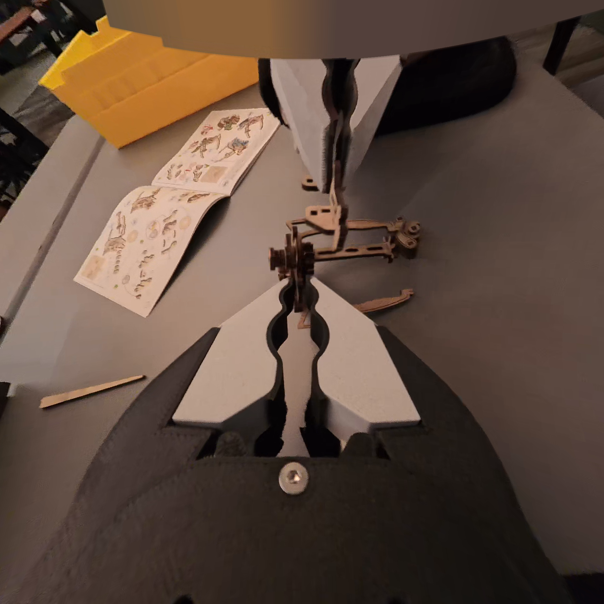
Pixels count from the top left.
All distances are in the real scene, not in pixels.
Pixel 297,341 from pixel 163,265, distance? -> ~16.4 centimetres
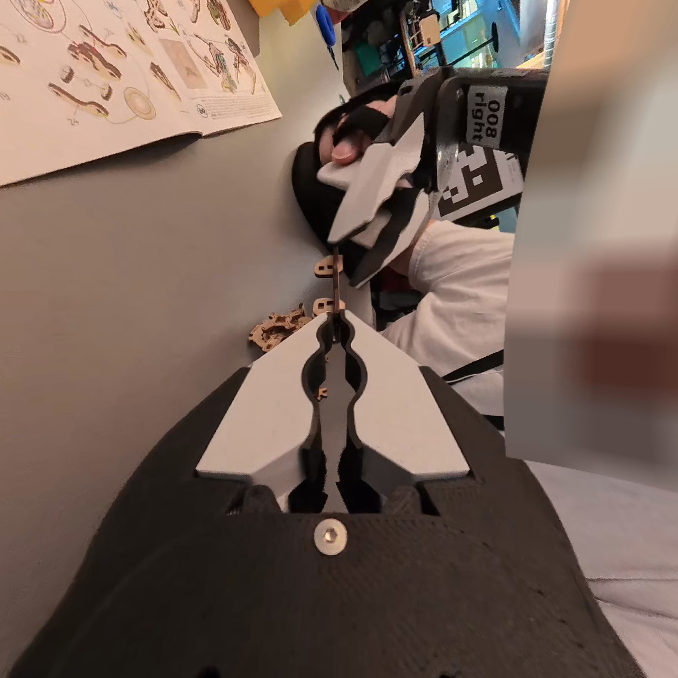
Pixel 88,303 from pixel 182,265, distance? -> ~5.7 centimetres
